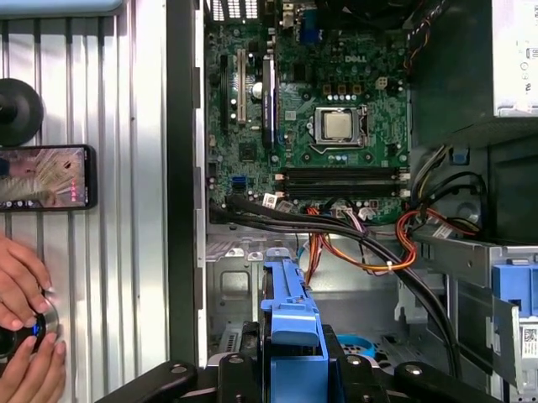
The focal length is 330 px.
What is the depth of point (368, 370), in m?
0.10
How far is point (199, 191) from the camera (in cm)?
25.0
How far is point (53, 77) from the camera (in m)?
0.41
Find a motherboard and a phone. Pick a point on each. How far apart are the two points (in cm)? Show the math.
Motherboard: at (307, 101), depth: about 40.2 cm
Phone: at (47, 178), depth: about 40.0 cm
Offset in the image plane: about 32.9 cm
Depth offset = 40.2 - 40.0 = 0.2 cm
Straight-line distance = sqrt(offset in the image plane^2 + depth offset^2) = sqrt(32.9^2 + 0.2^2) = 32.9 cm
